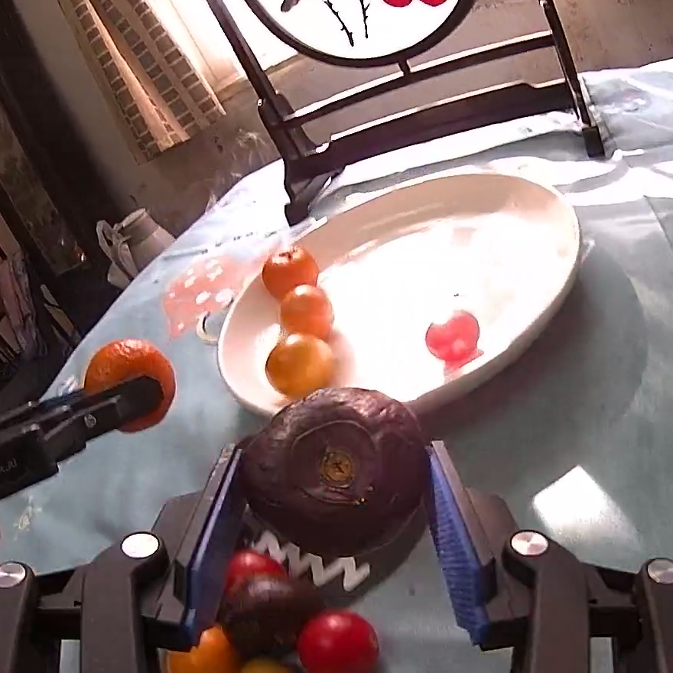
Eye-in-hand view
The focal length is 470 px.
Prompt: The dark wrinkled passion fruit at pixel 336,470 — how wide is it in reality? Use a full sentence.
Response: Edge to edge, the dark wrinkled passion fruit at pixel 336,470 spans 45mm.

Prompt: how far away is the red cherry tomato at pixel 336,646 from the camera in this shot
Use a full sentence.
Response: The distance from the camera to the red cherry tomato at pixel 336,646 is 144mm.

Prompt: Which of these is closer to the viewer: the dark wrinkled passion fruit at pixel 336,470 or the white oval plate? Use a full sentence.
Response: Of the dark wrinkled passion fruit at pixel 336,470 and the white oval plate, the camera is closer to the dark wrinkled passion fruit.

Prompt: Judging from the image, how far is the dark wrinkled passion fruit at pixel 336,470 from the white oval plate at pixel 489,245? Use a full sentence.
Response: The direct distance between the dark wrinkled passion fruit at pixel 336,470 and the white oval plate at pixel 489,245 works out to 253mm.

